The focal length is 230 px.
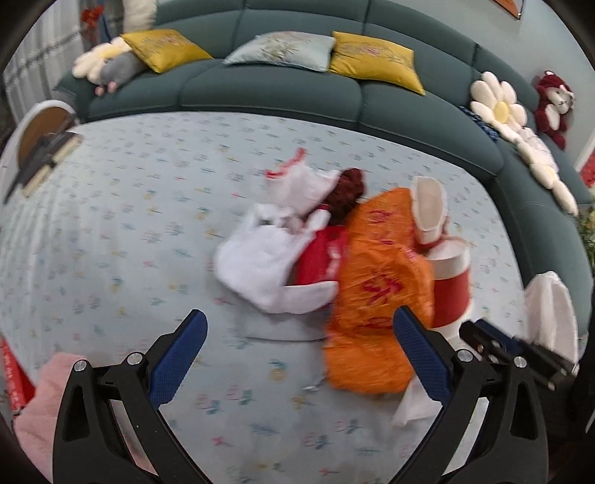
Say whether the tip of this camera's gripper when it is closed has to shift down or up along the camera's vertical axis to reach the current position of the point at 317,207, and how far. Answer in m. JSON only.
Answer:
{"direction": "up", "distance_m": 0.070}

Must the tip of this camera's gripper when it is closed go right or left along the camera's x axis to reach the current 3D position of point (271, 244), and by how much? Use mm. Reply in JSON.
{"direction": "left", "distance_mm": 24}

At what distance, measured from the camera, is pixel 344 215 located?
256 millimetres

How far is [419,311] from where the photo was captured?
0.509ft

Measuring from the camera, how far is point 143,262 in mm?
213

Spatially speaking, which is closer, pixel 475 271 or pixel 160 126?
pixel 475 271

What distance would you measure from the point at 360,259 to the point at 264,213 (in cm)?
10.5

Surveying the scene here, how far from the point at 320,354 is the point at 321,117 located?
75.1cm

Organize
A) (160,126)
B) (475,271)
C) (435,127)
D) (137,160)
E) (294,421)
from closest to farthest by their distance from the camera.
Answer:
1. (294,421)
2. (475,271)
3. (137,160)
4. (160,126)
5. (435,127)

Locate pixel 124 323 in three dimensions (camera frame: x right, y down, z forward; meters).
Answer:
(-0.178, 0.083, 0.173)

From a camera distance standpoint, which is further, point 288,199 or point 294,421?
point 288,199

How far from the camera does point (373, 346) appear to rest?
16.8cm

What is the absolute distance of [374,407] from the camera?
6.33 inches

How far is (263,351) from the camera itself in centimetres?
18.3

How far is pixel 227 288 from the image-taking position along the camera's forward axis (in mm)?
212

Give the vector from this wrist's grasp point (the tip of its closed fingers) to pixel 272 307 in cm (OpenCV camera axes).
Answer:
(-2.2, 2.1, 6.0)

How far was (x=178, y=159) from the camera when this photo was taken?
0.311 m

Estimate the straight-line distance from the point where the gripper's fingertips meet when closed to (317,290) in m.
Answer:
0.045

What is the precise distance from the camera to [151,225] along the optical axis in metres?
0.240

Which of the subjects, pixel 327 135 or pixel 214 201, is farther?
pixel 327 135

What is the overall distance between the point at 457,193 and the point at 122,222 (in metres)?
0.542

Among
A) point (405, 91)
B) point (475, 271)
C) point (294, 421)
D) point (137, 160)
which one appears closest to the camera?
point (294, 421)

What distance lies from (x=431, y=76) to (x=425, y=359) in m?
1.408

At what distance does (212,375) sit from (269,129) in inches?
15.19

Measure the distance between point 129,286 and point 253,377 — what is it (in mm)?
161

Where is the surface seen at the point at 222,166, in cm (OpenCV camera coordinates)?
(-11.0, -11.1, 30.9)

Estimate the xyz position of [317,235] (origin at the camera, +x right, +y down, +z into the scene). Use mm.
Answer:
(16, -6, 198)
